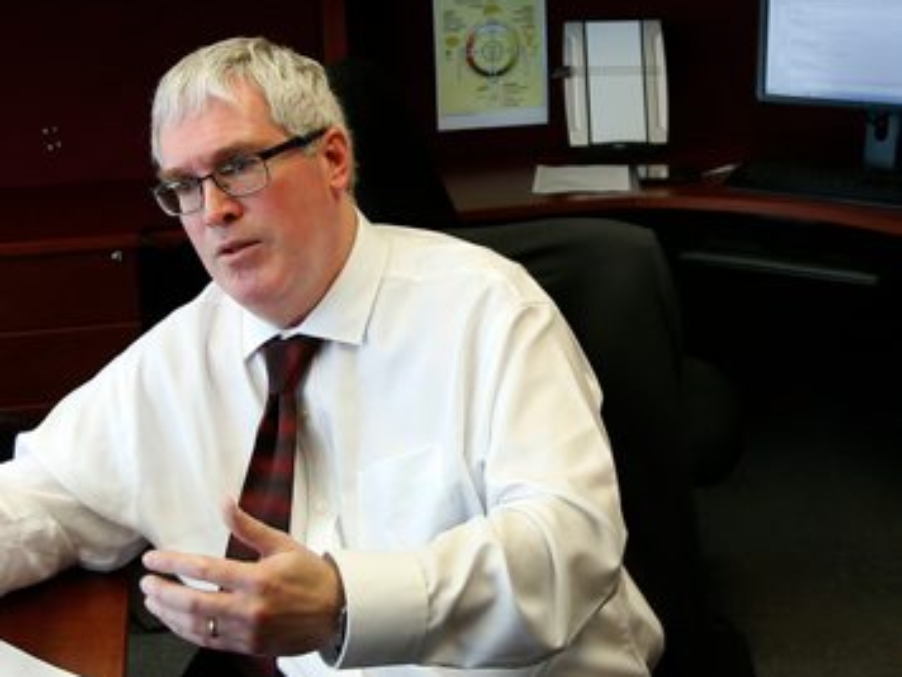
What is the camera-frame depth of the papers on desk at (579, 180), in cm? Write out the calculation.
Opposite edges: (533, 180), (638, 179)
True span parallel to the image plane ~ 22.9 cm
Span in the image = sqrt((638 - 533)**2 + (180 - 179)**2) = 105 px
Focal length ~ 1520 px
Distance = focal length * true span / span in the image = 1520 * 22.9 / 105 = 331.5 cm
